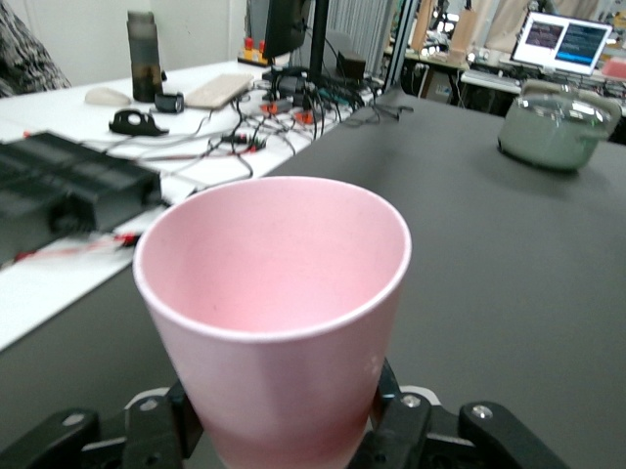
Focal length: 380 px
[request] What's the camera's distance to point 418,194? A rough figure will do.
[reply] roughly 76cm
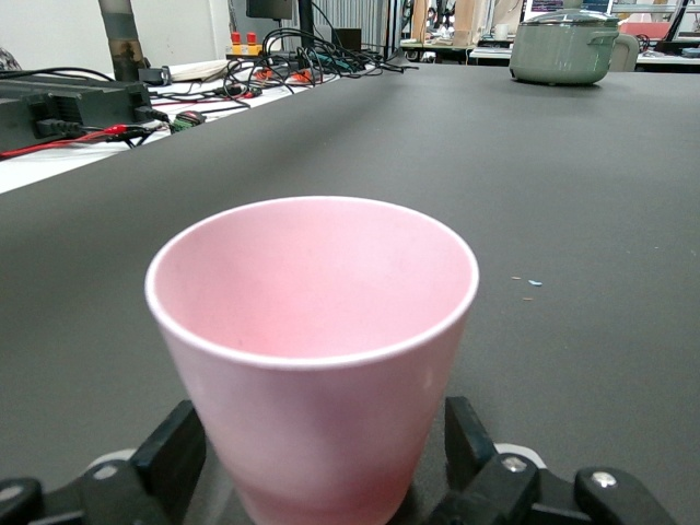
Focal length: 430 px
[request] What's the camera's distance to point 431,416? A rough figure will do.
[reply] roughly 10cm
